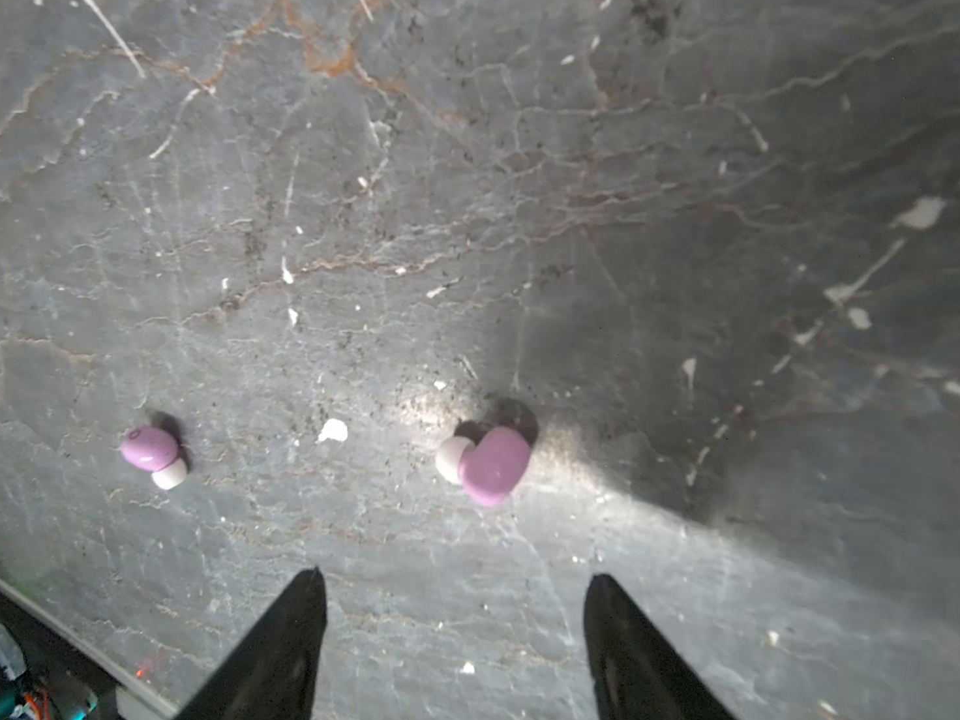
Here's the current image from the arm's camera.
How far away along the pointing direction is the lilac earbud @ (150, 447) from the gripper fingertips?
0.076 m
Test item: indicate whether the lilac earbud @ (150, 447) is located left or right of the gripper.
left
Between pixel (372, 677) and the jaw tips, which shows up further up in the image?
the jaw tips
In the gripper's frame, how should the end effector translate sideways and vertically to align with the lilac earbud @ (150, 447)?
left: 0.125 m / down: 0.025 m
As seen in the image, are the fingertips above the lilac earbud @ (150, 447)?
no
